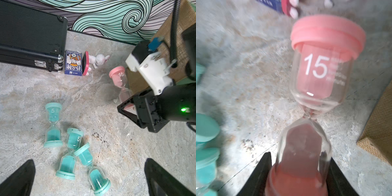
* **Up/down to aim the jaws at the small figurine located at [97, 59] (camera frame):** Up
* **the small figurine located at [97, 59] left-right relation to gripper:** Right
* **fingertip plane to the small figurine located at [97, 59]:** 35.1cm
